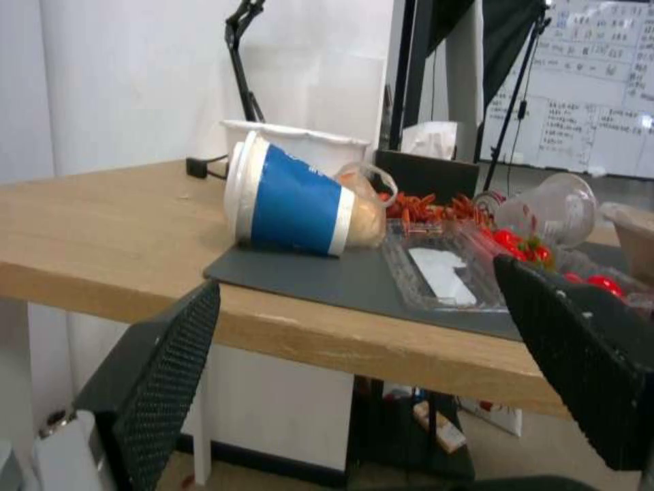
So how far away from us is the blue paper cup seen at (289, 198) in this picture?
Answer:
I'd say 318 mm.
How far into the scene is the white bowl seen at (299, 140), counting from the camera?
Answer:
The depth is 401 mm.
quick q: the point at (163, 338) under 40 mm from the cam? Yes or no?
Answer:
no
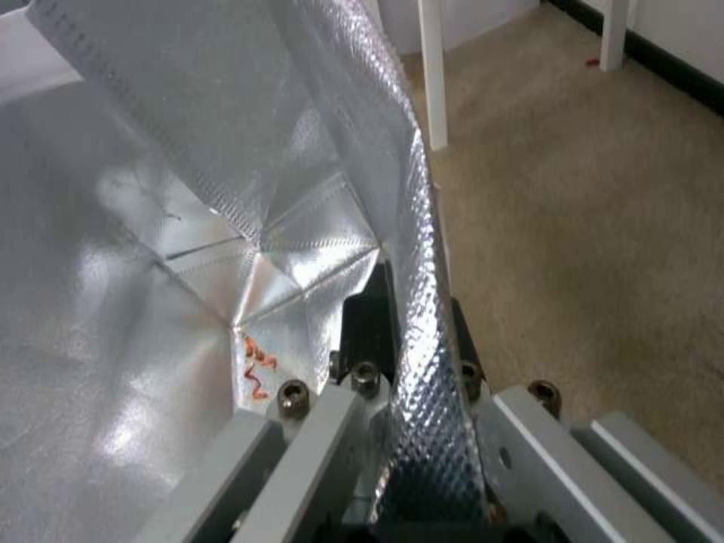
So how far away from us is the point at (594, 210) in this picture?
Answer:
I'd say 815 mm.
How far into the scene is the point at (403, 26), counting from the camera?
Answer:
The depth is 1429 mm.
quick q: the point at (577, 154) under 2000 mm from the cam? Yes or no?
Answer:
yes
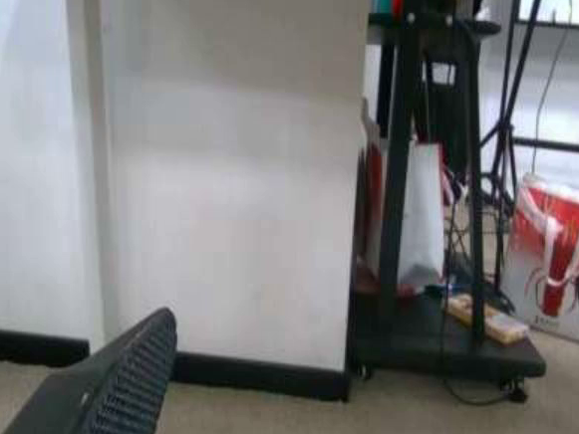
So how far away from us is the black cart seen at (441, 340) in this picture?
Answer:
I'd say 988 mm.
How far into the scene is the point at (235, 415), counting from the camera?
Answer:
The depth is 869 mm.
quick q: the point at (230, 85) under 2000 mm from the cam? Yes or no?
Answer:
yes
